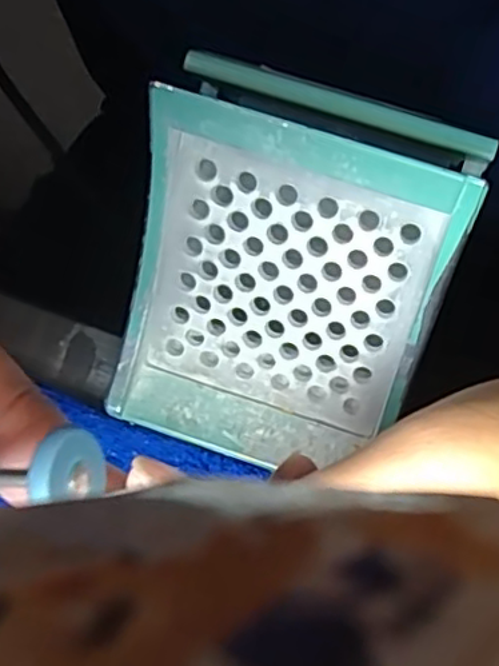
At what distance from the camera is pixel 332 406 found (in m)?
0.198

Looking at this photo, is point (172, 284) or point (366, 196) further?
point (172, 284)

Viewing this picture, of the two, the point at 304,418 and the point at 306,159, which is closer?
the point at 306,159

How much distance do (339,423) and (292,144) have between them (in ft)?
0.253

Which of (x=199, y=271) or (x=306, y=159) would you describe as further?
(x=199, y=271)

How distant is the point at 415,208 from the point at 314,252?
0.088 ft

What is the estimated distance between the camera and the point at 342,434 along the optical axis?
199 mm

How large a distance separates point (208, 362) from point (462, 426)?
0.298 feet

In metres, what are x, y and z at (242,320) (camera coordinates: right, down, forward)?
(-0.002, -0.003, 0.195)

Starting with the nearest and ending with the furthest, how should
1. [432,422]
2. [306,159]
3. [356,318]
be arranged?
[432,422], [306,159], [356,318]

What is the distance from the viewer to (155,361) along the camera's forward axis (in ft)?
0.680

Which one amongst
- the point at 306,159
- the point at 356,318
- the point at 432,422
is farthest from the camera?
the point at 356,318

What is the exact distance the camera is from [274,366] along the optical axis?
7.79 inches

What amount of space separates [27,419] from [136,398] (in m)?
0.070

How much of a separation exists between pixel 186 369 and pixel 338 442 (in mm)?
46

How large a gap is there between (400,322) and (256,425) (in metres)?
0.048

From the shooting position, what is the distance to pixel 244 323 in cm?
19.5

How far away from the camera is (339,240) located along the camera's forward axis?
6.99 inches

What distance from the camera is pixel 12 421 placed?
13.4 cm

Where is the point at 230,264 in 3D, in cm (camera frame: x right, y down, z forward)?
(-0.5, -1.7, 18.9)

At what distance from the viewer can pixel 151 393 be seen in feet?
0.674

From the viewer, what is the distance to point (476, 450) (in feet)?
0.401

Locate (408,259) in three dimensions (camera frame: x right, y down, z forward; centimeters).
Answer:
(3.7, -1.7, 17.4)
